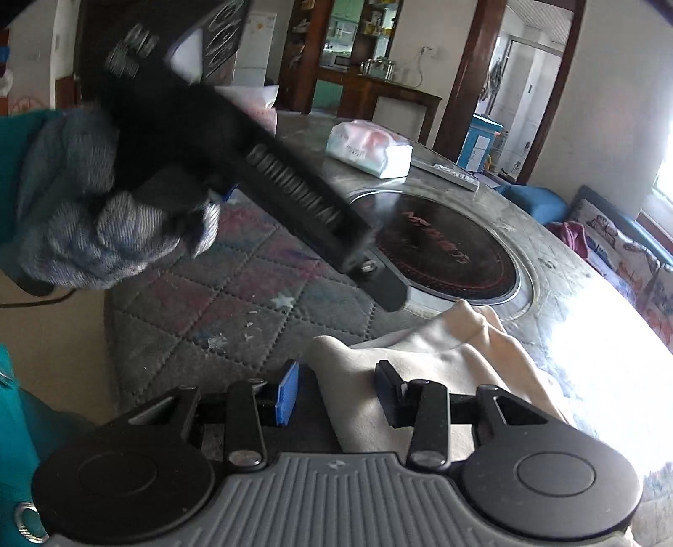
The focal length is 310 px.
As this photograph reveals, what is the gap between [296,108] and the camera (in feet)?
12.209

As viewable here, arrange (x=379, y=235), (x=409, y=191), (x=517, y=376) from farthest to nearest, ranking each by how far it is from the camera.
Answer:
(x=409, y=191) > (x=379, y=235) > (x=517, y=376)

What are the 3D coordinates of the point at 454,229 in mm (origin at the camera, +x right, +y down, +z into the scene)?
(163, -87, 402)

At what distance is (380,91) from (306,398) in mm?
2343

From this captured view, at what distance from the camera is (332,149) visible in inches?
19.43

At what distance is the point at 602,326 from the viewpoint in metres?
0.309

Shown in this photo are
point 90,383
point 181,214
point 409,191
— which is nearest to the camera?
point 181,214

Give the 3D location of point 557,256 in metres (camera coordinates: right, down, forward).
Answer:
(0.381, -0.063, 0.435)

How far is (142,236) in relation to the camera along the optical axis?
11.2 cm

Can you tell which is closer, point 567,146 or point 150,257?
point 150,257

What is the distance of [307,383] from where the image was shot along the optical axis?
0.184 metres

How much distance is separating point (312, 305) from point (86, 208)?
0.563 feet

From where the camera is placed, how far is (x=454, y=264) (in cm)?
33.2

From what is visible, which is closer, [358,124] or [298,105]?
[358,124]

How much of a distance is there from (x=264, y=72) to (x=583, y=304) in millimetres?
4654

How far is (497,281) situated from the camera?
0.328m

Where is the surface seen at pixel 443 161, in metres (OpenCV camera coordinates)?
(0.267, -0.323, 0.689)

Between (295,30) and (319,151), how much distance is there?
15.821 ft

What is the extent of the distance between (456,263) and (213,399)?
1.020 feet

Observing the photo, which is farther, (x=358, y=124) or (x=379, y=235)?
(x=358, y=124)

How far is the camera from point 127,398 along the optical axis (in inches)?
5.79

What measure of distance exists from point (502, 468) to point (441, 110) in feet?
9.186

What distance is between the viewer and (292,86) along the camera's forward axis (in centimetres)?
385.1
